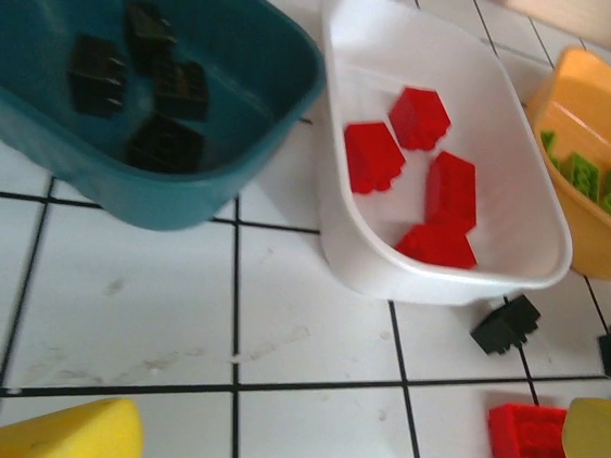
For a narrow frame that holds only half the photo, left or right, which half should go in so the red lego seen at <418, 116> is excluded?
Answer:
left
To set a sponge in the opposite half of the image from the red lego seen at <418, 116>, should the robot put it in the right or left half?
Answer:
left
